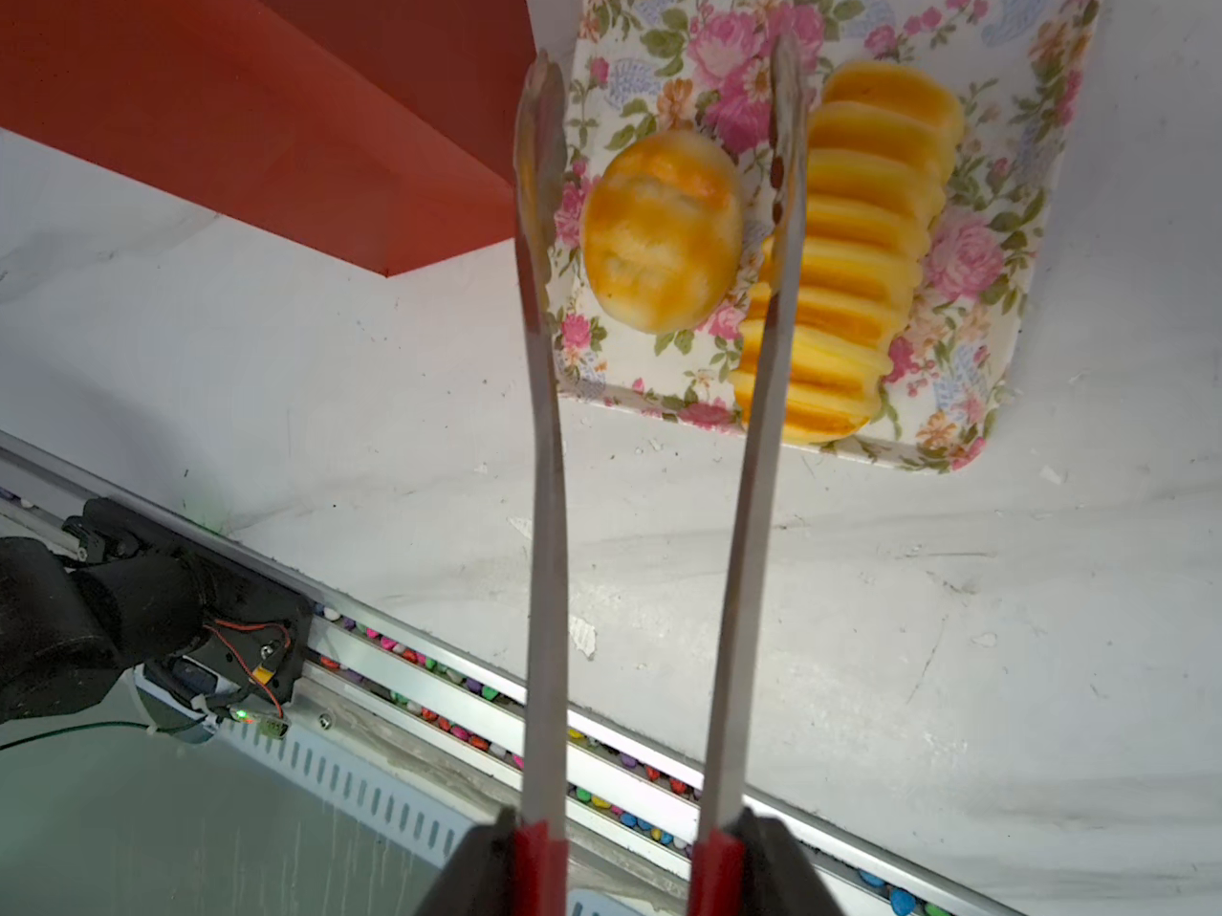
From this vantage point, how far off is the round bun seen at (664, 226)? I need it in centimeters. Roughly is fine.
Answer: 27 centimeters
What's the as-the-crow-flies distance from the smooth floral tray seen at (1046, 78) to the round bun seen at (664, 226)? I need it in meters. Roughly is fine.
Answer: 0.17 meters
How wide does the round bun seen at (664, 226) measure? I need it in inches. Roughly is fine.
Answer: 3 inches
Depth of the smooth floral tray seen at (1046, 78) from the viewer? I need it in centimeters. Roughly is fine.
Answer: 26 centimeters
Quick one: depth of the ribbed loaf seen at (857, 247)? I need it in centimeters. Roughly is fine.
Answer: 25 centimeters
